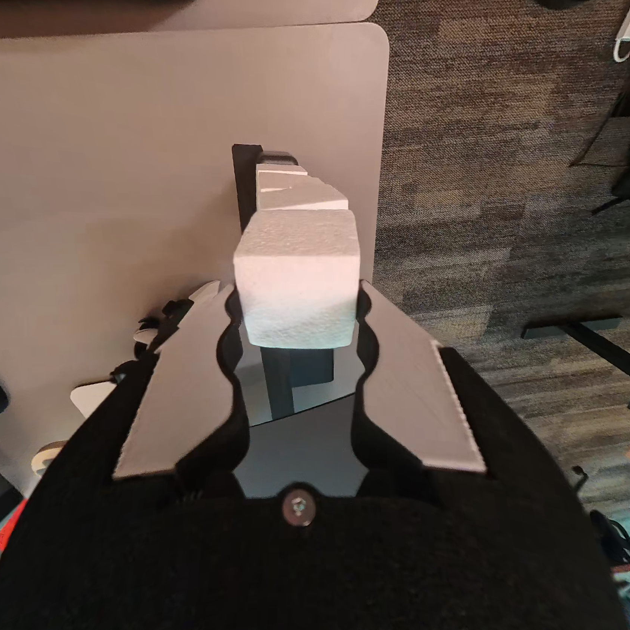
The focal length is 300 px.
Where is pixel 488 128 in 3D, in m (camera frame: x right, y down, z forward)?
(0.636, -0.689, 1.137)

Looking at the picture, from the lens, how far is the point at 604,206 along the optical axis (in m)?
1.364

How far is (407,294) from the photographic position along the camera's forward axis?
1.473 m

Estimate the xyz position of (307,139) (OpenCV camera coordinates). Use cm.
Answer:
(-1.0, -21.8, 37.3)

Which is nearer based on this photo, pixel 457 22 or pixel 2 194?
pixel 2 194

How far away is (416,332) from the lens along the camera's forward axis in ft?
0.335

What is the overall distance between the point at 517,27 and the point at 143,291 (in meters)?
1.378

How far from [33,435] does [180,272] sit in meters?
0.462

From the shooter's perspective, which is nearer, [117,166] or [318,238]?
[318,238]

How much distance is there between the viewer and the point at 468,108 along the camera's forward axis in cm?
109.0

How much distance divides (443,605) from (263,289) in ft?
0.329

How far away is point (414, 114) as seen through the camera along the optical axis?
107.3cm

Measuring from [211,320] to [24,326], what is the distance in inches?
20.57

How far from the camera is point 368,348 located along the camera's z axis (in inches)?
4.07

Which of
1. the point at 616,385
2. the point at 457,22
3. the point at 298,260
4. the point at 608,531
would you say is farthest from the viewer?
the point at 608,531

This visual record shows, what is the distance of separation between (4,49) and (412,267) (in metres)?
1.345

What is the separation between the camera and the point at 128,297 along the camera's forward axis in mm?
442

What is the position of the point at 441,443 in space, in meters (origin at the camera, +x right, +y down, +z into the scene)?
(0.028, 0.028, 0.068)

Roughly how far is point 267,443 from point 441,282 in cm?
131.9

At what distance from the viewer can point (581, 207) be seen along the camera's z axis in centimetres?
137.1

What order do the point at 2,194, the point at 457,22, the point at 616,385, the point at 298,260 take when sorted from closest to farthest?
the point at 298,260 < the point at 2,194 < the point at 457,22 < the point at 616,385

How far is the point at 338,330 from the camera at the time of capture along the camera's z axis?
5.18 inches

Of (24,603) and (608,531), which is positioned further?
(608,531)
